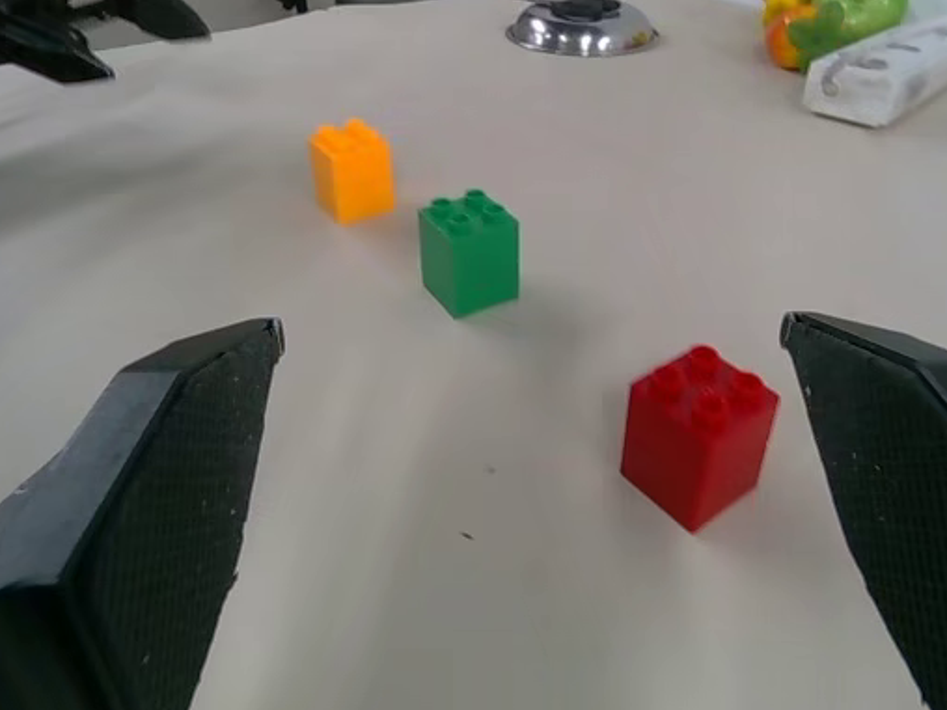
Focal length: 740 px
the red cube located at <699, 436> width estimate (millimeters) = 51
